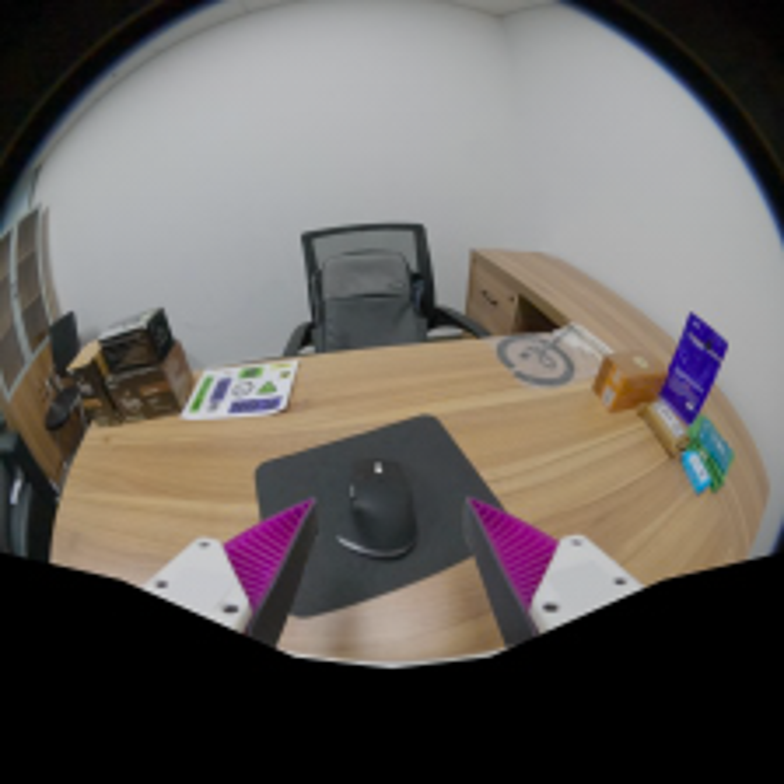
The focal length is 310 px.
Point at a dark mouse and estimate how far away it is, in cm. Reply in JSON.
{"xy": [383, 523], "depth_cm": 27.1}
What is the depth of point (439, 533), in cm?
29.3
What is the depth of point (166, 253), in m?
1.216
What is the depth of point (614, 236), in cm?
85.7
